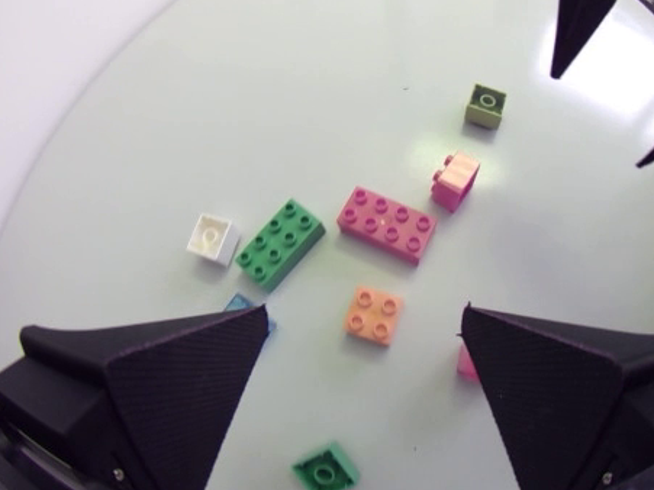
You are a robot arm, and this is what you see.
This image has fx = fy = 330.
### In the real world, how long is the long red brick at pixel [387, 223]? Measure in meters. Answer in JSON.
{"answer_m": 0.064}

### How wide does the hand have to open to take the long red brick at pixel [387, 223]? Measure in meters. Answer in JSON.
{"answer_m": 0.034}

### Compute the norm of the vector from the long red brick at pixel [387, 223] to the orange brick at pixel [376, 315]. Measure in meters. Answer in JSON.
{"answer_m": 0.062}

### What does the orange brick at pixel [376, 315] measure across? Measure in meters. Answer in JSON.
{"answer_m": 0.031}

